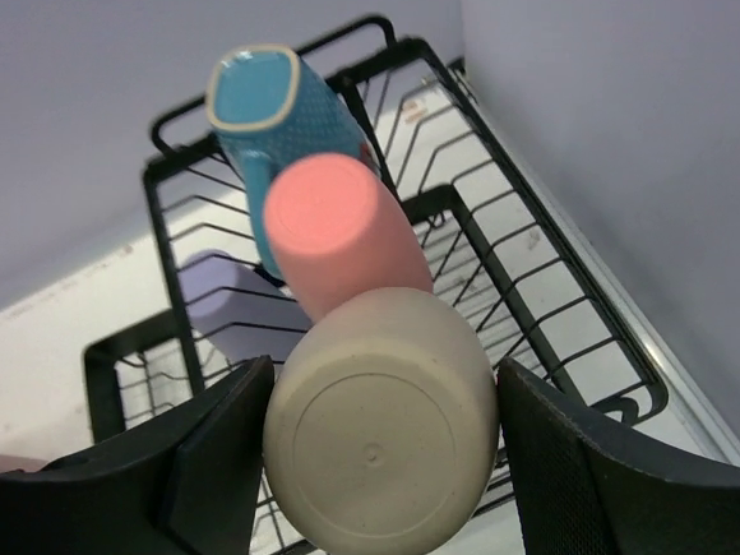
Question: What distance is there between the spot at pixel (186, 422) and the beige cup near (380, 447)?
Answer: 4.3cm

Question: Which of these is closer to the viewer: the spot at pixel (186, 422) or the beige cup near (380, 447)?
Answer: The spot at pixel (186, 422)

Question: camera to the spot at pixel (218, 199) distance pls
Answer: 64.8cm

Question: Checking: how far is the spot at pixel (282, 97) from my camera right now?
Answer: 25.2cm

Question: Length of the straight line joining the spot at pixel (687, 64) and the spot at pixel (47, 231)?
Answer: 67.3cm

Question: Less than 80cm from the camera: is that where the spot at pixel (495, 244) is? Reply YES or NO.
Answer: YES

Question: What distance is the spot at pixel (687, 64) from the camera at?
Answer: 31.4cm

